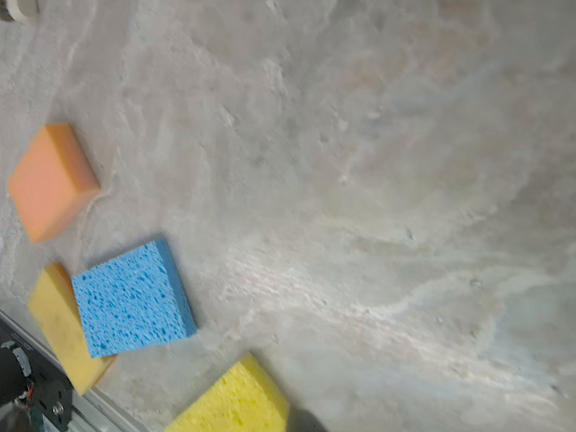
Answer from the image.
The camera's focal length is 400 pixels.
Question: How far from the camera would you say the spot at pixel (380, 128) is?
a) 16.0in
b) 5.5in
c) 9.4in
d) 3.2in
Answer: c

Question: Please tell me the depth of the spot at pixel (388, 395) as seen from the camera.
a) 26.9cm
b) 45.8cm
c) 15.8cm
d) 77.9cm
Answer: a

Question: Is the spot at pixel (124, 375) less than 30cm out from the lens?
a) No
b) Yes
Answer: a

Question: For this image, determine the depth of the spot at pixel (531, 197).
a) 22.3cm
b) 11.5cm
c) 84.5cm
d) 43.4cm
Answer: a

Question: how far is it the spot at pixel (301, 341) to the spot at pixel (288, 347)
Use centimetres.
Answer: 1.1cm

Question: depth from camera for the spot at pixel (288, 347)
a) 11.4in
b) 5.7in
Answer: a

